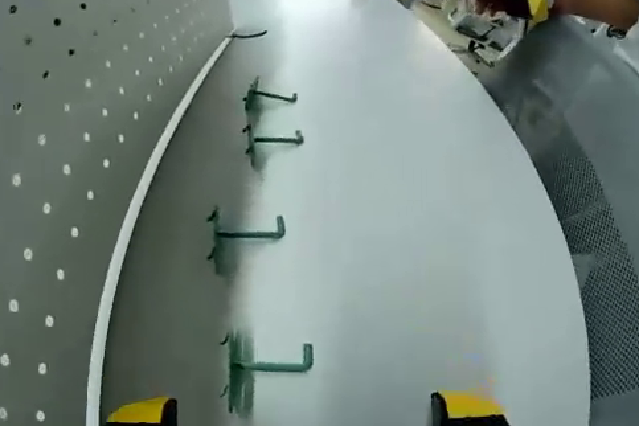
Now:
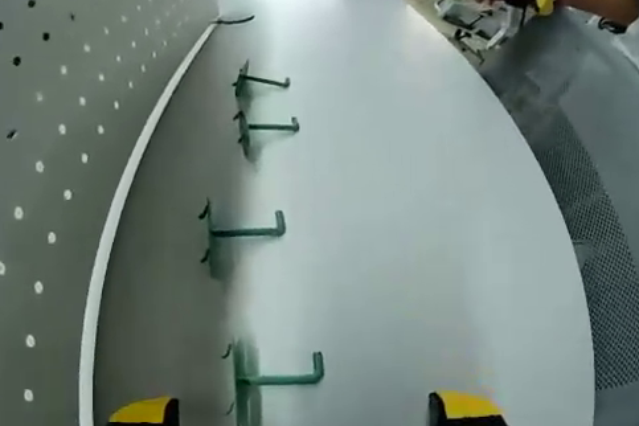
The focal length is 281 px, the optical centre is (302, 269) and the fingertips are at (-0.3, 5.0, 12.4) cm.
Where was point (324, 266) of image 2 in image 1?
[320, 267]
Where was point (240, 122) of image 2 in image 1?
[248, 134]
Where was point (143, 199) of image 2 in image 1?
[158, 202]
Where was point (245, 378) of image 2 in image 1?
[240, 362]
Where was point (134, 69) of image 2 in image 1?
[152, 82]
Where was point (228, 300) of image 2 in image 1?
[230, 295]
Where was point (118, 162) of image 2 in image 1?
[137, 167]
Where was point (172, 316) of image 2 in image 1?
[179, 308]
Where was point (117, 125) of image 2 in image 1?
[136, 134]
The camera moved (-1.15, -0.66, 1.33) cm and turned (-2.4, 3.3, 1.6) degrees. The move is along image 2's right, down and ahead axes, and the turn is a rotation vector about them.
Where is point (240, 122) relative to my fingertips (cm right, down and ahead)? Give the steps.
In image 1: (248, 134)
Lens distortion: too large to triangulate
Depth ≈ 17.7 cm
Right of the camera ≈ -4.5 cm
Down from the camera ≈ -10.5 cm
Offset = (right, down, depth) − fingertips = (-4.5, -10.5, 17.7) − (-0.3, 5.0, 12.4) = (-4.2, -15.5, 5.3) cm
Between the fingers? no
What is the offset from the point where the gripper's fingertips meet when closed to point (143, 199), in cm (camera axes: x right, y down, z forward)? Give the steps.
In image 1: (158, 202)
Lens distortion: too large to triangulate
Depth ≈ 16.2 cm
Right of the camera ≈ -10.7 cm
Down from the camera ≈ -4.7 cm
Offset = (right, down, depth) − fingertips = (-10.7, -4.7, 16.2) − (-0.3, 5.0, 12.4) = (-10.4, -9.7, 3.8) cm
Between the fingers? no
